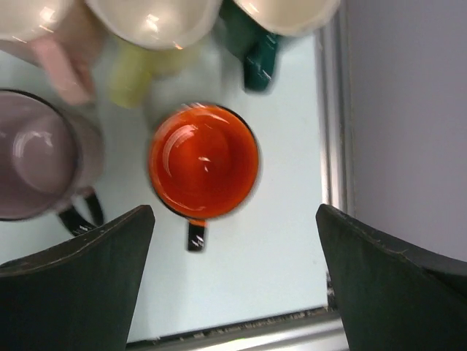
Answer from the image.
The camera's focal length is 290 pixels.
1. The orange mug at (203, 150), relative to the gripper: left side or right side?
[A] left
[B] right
A
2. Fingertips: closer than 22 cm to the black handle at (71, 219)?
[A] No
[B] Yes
B
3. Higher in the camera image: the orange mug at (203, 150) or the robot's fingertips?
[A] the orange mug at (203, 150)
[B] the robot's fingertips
A
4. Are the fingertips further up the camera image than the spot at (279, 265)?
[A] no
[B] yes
B
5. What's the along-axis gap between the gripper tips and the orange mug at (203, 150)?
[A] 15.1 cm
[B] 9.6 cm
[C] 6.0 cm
B
